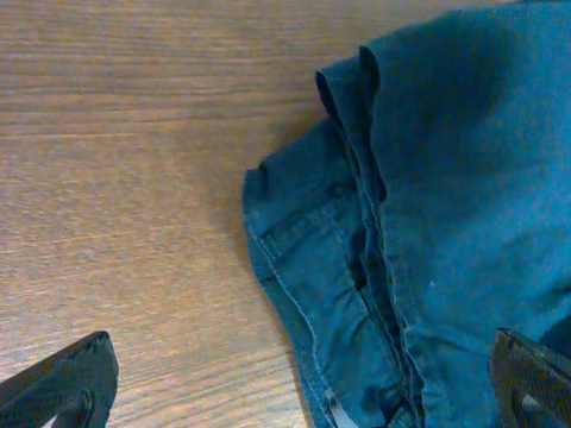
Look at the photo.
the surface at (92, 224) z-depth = 0.209 m
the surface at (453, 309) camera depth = 0.214 m
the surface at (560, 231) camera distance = 0.223 m
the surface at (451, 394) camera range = 0.213 m
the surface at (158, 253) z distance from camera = 0.215 m
